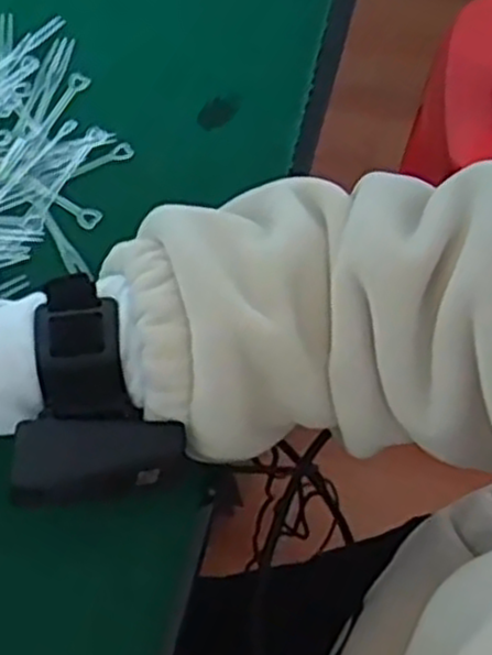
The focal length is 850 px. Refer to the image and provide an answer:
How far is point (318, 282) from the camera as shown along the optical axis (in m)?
0.373

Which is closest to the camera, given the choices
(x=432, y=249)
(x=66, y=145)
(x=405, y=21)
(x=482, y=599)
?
(x=482, y=599)

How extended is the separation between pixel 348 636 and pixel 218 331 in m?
0.234

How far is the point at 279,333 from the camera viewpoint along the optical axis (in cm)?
36.4

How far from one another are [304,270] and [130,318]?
0.258 ft

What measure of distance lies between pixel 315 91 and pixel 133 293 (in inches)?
7.94

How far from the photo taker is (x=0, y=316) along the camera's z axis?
37.3 cm

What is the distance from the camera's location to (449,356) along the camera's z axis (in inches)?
13.43

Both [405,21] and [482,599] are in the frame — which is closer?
[482,599]

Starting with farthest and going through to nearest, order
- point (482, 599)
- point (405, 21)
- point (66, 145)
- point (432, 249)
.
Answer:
point (405, 21) → point (66, 145) → point (432, 249) → point (482, 599)

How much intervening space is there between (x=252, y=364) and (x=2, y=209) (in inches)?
7.48

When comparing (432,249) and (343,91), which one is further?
(343,91)

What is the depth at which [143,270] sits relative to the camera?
37.2 cm

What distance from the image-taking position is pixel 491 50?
84.1 centimetres

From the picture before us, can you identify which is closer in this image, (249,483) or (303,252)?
(303,252)

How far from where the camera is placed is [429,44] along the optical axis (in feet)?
4.577

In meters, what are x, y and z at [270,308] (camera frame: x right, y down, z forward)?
(0.011, -0.008, 0.365)

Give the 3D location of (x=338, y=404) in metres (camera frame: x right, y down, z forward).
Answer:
(0.042, 0.035, 0.385)

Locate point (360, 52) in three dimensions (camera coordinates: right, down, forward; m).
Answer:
(0.194, -0.467, 1.404)

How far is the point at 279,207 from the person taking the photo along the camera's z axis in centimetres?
39.5

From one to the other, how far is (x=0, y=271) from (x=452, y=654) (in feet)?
0.958

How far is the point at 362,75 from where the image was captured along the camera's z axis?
1418 mm

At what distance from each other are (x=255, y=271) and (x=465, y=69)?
592 millimetres
